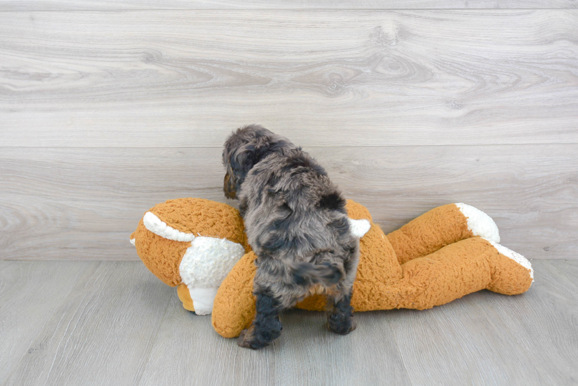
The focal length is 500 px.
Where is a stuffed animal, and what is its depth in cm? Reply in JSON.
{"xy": [381, 269], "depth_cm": 84.8}
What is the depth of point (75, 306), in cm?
89.0
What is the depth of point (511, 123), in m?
0.966
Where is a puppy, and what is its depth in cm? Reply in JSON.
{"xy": [290, 231], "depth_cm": 73.3}
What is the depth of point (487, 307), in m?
0.875
